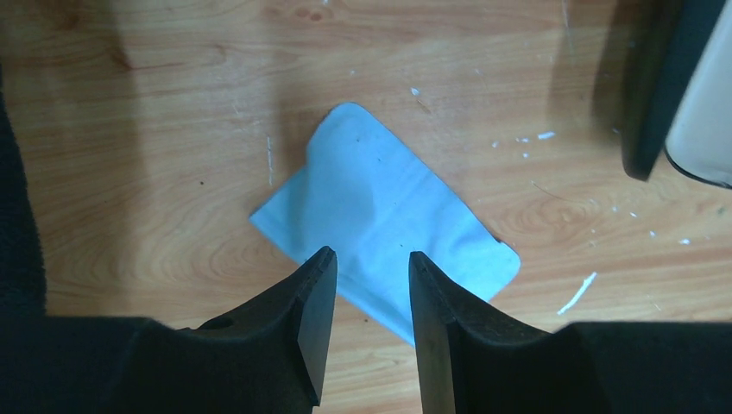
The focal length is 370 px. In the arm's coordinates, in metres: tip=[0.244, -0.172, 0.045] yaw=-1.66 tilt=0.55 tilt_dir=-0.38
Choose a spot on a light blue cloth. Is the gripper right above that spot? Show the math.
Light blue cloth: pixel (364, 203)
Going straight down, the gripper lands at: (359, 224)
Offset right in the image ≈ 0.002 m
Offset up in the image ≈ 0.011 m
Image right, in the arm's axes = (cos(yaw), sin(yaw)) = (cos(-1.66), sin(-1.66)) = (-0.089, -0.996)
Image up, in the arm's axes = (-sin(yaw), cos(yaw)) = (0.996, -0.089)
Move = offset right * image right + offset up * image up = 0.002 * (-0.089, -0.996) + 0.011 * (0.996, -0.089) = (0.011, -0.003) m
Goal = tip + move = (0.244, -0.172) + (0.011, -0.003) = (0.255, -0.175) m
Length of the move = sqrt(0.011^2 + (-0.003)^2) = 0.011 m
Lined up (within 0.02 m)? 0.011 < 0.02, so yes
